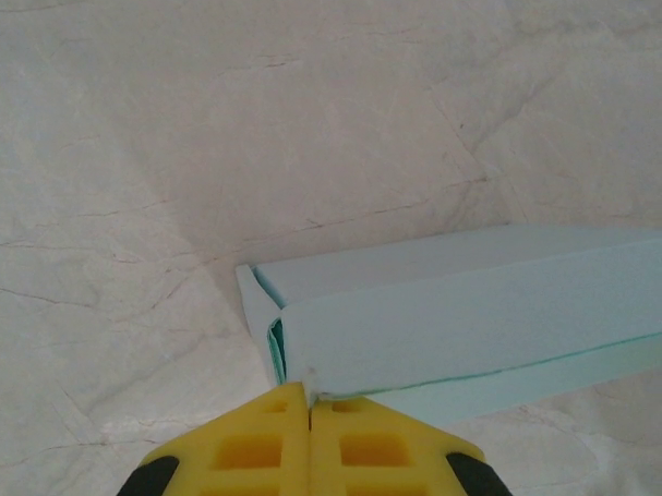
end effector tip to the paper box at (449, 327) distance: 3.4cm
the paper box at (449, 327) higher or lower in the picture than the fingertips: higher
